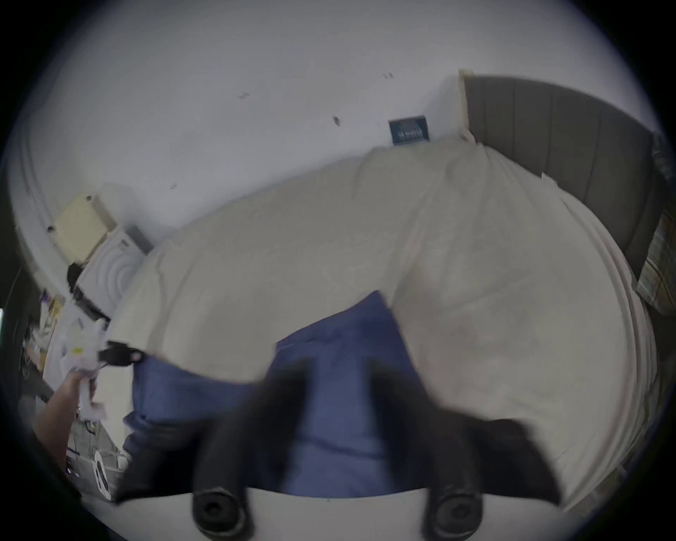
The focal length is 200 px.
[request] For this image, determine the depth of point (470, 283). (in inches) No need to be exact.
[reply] 9in
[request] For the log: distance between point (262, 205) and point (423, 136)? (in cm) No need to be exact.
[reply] 77cm
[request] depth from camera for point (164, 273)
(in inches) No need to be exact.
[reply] 24in
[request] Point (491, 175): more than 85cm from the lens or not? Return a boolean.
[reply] false
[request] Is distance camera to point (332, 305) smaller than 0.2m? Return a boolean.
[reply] false
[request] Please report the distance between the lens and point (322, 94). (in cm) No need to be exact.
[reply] 62cm
